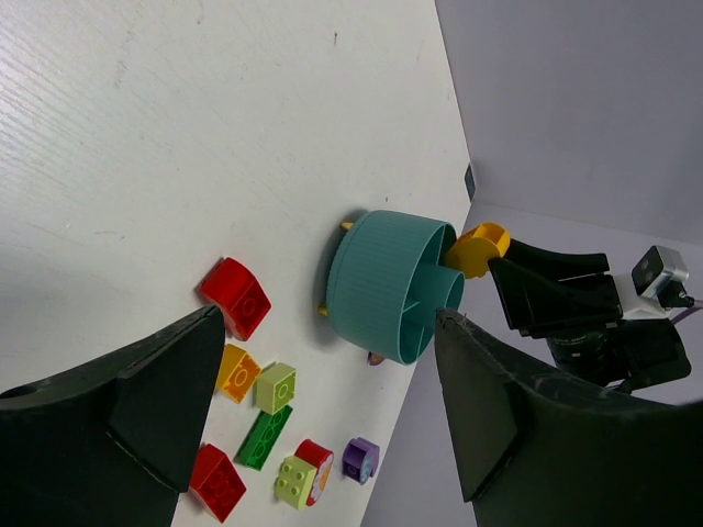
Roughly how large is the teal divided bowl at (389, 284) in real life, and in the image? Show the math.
Actual size ≈ 13.4 cm
Opposite edges: (373, 351), (418, 217)
Size in the image = √((418 − 373)² + (351 − 217)²) = 141 px
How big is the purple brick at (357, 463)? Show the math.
Actual size ≈ 5.5 cm
Opposite edges: (351, 477), (369, 441)
Size in the image = √((369 − 351)² + (477 − 441)²) = 40 px
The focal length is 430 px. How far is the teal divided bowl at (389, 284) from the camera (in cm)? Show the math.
Depth = focal length × actual size ÷ size in the image = 430 × 13.4 ÷ 141 = 40.9 cm
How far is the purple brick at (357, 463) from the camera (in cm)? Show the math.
Depth = focal length × actual size ÷ size in the image = 430 × 5.5 ÷ 40 = 59.1 cm
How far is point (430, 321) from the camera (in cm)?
43.9
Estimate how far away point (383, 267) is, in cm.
38.1
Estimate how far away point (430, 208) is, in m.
0.660
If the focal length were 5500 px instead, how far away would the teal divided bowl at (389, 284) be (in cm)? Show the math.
Depth = focal length × actual size ÷ size in the image = 5500 × 13.4 ÷ 141 = 522.7 cm
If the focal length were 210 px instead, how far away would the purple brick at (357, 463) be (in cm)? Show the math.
Depth = focal length × actual size ÷ size in the image = 210 × 5.5 ÷ 40 = 28.9 cm
